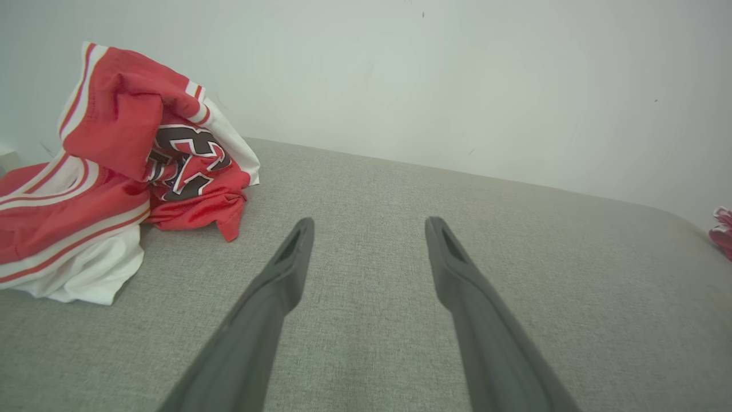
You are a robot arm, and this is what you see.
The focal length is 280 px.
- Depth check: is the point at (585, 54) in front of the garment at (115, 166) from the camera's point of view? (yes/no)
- No.
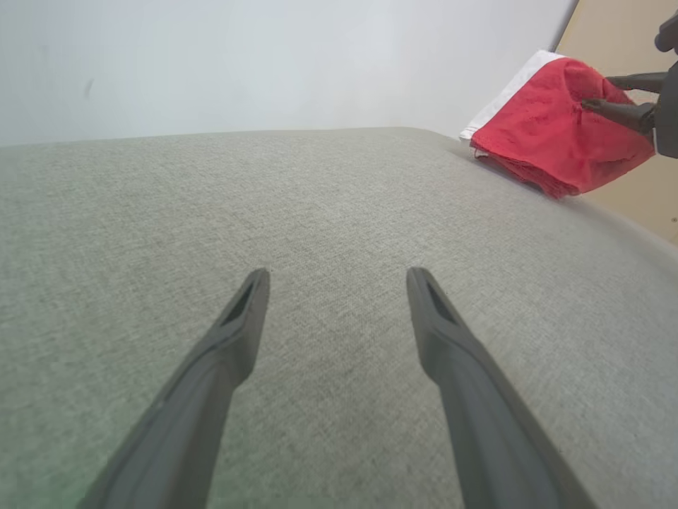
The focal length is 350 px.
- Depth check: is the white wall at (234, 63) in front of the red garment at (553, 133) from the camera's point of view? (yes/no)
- No.
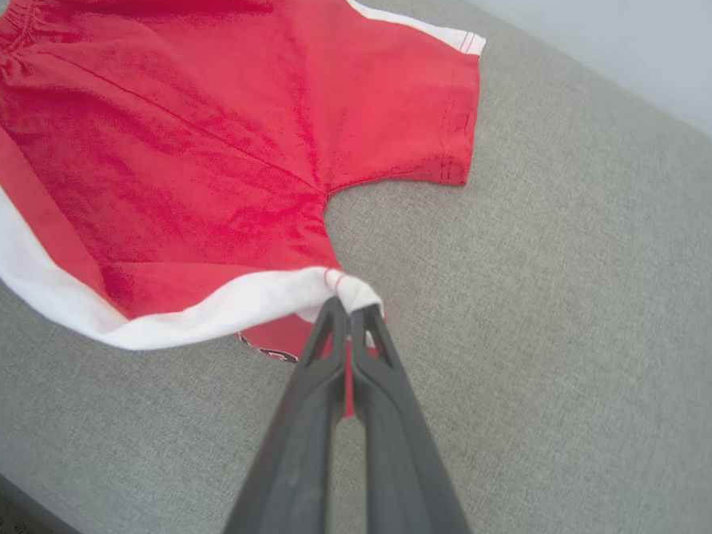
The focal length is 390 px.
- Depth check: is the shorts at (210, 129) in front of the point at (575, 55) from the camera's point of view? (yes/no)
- Yes.
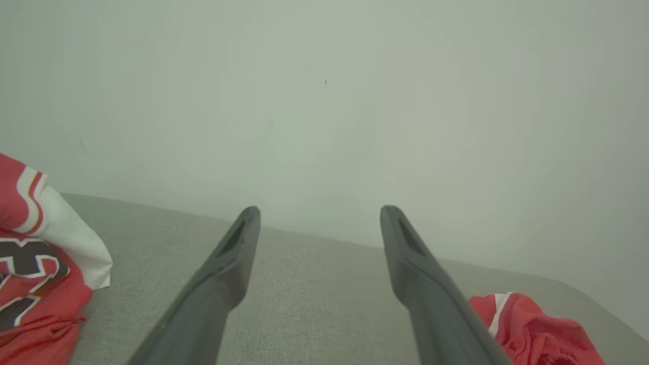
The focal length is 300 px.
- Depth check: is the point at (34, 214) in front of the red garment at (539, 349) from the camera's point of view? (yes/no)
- Yes.
